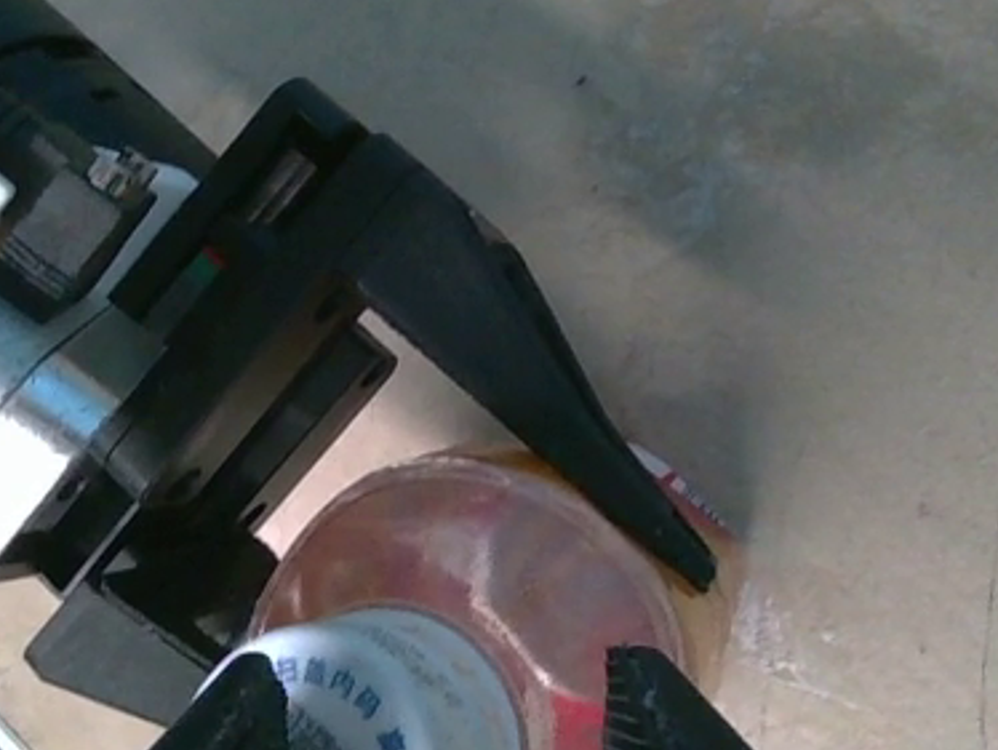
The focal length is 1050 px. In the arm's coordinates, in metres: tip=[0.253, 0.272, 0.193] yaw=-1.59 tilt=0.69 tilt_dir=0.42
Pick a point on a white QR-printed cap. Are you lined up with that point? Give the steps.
White QR-printed cap: at (406, 721)
Going straight down, the gripper lands at: (477, 689)
Gap right in the image: about -0.005 m
Gap up in the image: about -0.003 m
Image right, in the arm's axes = (cos(yaw), sin(yaw)) = (cos(-1.59), sin(-1.59)) = (-0.019, -1.000)
Image up, in the arm's axes = (-sin(yaw), cos(yaw)) = (1.000, -0.019)
Move = gap right * image right + gap up * image up = -0.005 * (-0.019, -1.000) + (-0.003) * (1.000, -0.019) = (-0.003, 0.005) m
Goal = tip + move = (0.253, 0.272) + (-0.003, 0.005) = (0.250, 0.277) m
Distance to move = sqrt((-0.003)^2 + 0.005^2) = 0.006 m
Lined up (within 0.02 m)? 0.006 < 0.02, so yes
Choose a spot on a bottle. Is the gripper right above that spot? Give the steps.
Bottle: at (465, 588)
Going straight down, the gripper lands at: (477, 689)
Gap right in the image: about -0.014 m
Gap up in the image: about 0.006 m
Image right, in the arm's axes = (cos(yaw), sin(yaw)) = (cos(-1.59), sin(-1.59)) = (-0.019, -1.000)
Image up, in the arm's axes = (-sin(yaw), cos(yaw)) = (1.000, -0.019)
Move = gap right * image right + gap up * image up = -0.014 * (-0.019, -1.000) + 0.006 * (1.000, -0.019) = (0.006, 0.014) m
Goal = tip + move = (0.253, 0.272) + (0.006, 0.014) = (0.259, 0.286) m
Distance to move = sqrt(0.006^2 + 0.014^2) = 0.015 m
Lined up (within 0.02 m)? 0.015 < 0.02, so yes
